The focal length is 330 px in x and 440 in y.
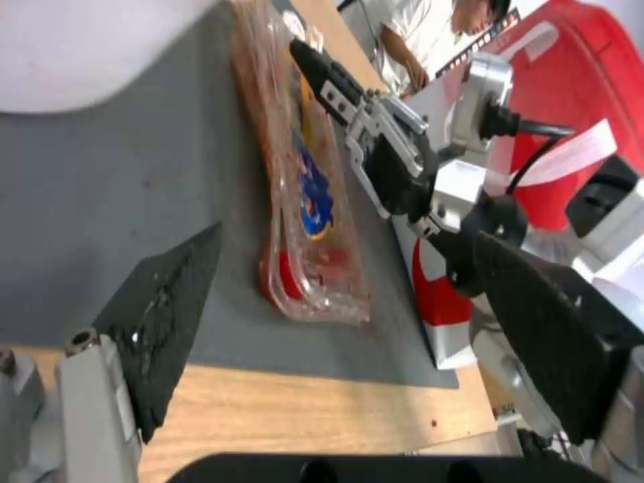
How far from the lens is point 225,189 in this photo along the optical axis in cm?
20.8

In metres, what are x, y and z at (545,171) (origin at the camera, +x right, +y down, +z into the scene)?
(0.206, -0.049, 0.297)

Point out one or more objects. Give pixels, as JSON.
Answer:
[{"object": "tray", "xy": [302, 202]}]

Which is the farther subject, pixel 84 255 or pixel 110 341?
pixel 84 255

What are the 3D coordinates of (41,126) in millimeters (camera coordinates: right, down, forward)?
(-112, -35, 130)

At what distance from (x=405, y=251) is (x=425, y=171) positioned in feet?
0.729

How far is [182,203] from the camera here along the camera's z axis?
17.6 centimetres

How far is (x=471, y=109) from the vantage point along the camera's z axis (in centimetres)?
18.3

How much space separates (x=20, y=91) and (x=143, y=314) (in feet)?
0.263

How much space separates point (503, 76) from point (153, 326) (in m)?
0.187

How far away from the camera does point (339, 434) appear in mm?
217

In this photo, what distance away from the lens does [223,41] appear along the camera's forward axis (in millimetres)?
260

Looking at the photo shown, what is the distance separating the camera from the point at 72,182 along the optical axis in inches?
5.24

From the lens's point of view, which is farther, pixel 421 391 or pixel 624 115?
pixel 421 391

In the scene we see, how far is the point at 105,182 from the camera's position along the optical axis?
0.475ft

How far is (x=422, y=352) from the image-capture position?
0.384 m

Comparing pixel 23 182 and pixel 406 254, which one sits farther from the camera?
pixel 406 254

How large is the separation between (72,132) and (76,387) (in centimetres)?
11.0
